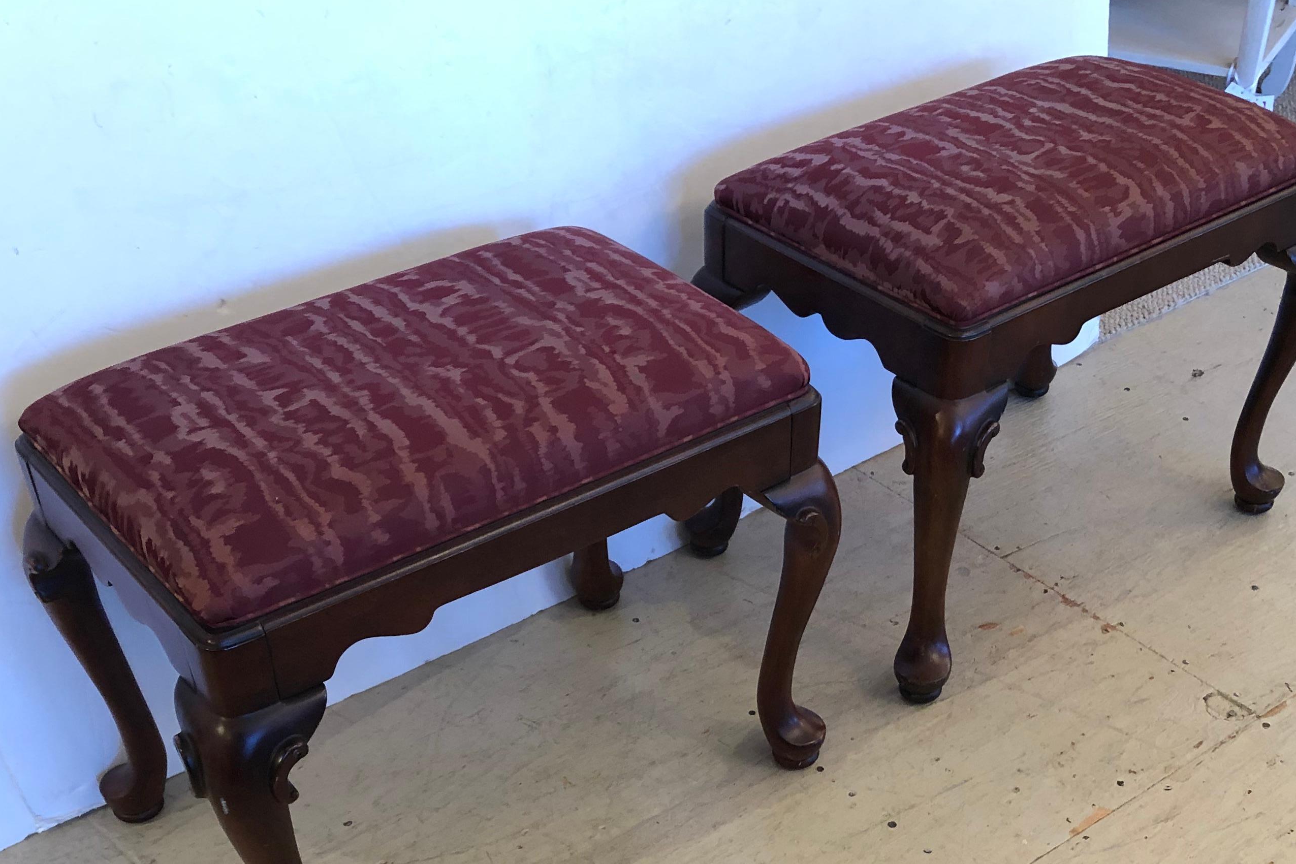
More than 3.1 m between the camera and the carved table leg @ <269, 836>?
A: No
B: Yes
A: No

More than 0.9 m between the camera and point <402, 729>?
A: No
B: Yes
B: Yes

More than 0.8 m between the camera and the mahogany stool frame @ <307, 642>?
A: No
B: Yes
B: Yes

